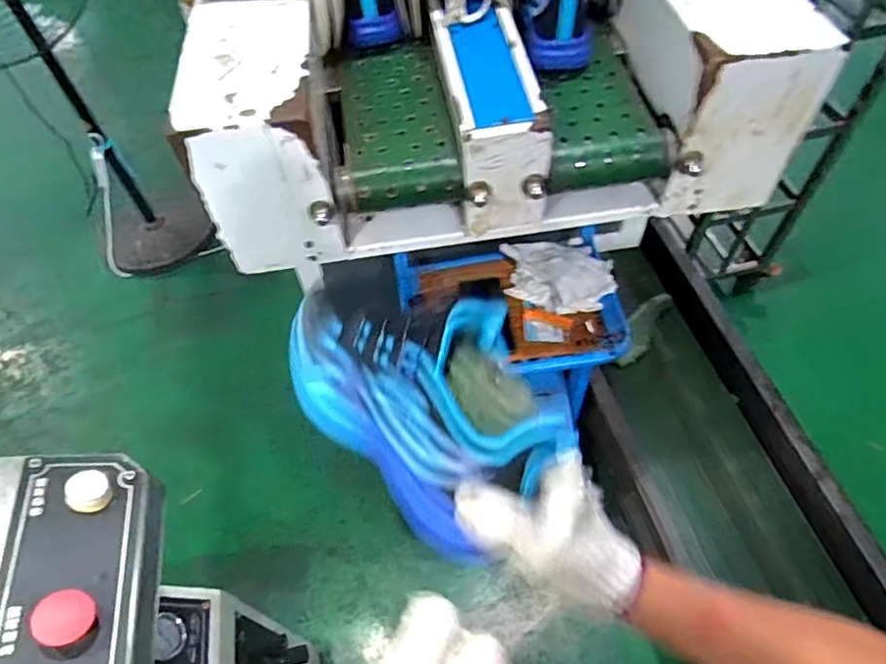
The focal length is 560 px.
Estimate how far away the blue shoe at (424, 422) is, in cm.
41.0
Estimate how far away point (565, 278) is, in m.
0.963
